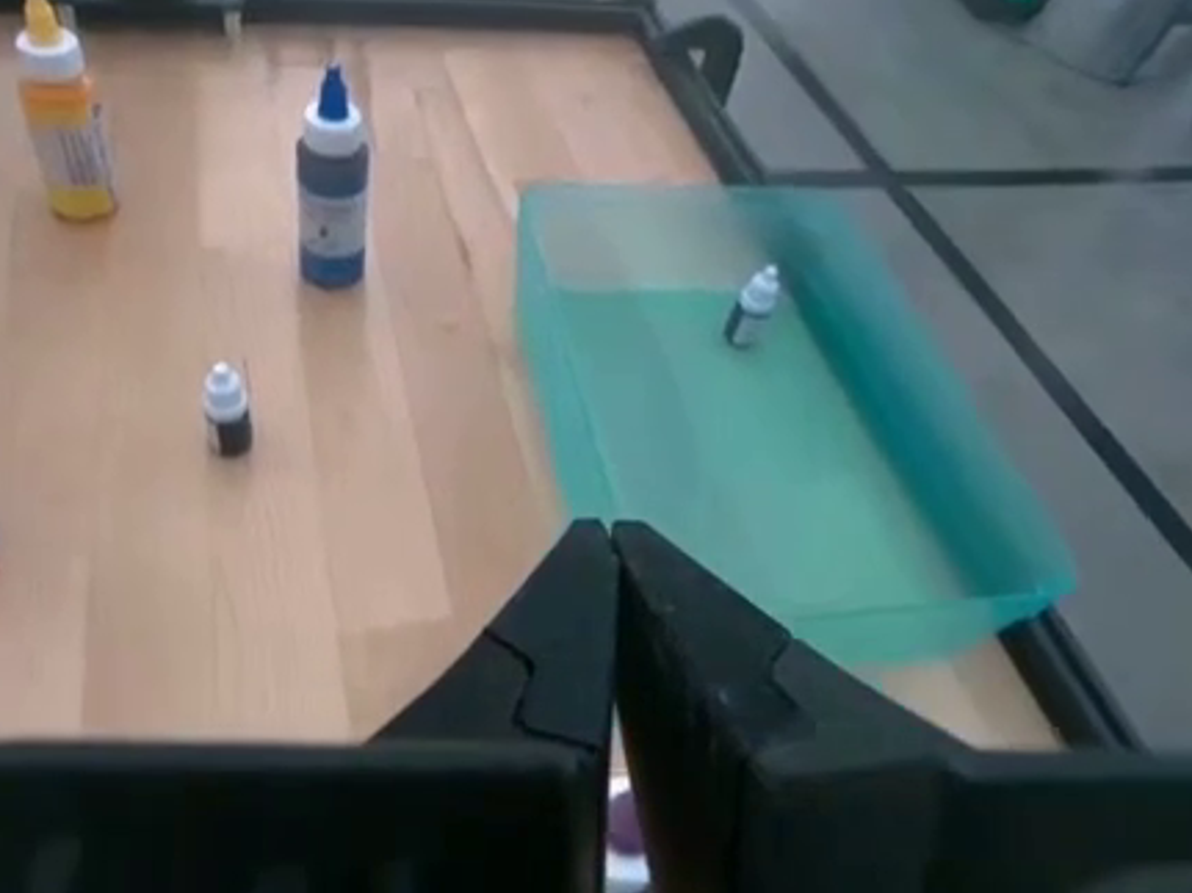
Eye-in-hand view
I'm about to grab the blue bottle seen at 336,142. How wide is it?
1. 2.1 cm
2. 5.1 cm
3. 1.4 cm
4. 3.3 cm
4.
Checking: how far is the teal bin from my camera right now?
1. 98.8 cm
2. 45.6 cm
2.
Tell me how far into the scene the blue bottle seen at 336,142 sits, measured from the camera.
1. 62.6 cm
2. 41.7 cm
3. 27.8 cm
2.
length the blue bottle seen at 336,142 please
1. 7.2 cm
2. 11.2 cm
2.
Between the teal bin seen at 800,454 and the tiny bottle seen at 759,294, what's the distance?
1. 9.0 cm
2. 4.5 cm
1.
